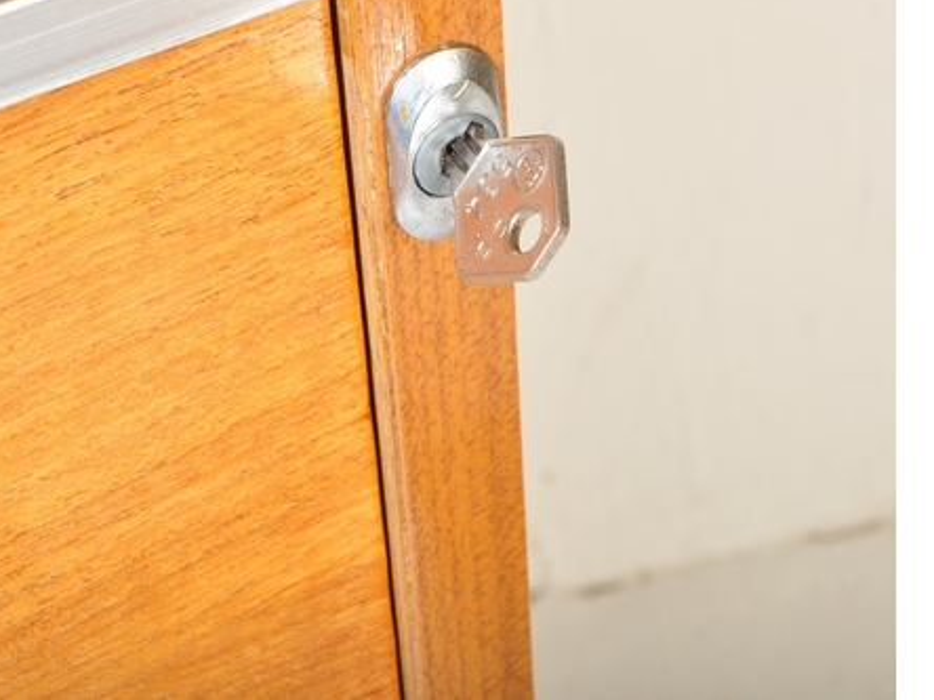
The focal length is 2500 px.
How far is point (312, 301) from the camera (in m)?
0.470
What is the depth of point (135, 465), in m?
0.464
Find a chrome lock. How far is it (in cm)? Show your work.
Pixel: (474, 169)
Opposite edges: (413, 64), (535, 278)
Apparent size = √((535 - 413)² + (278 - 64)²) = 246 px
Real size ≈ 4.4 cm
Depth = focal length · real size / apparent size = 2500 · 4.4 / 246 = 44.7 cm
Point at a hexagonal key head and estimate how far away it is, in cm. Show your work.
Pixel: (512, 209)
Opposite edges: (486, 282), (537, 135)
Apparent size = √((537 - 486)² + (282 - 135)²) = 156 px
Real size ≈ 2.8 cm
Depth = focal length · real size / apparent size = 2500 · 2.8 / 156 = 44.9 cm
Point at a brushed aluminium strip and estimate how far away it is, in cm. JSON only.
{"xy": [120, 9], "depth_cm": 41.8}
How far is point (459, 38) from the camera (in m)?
0.451
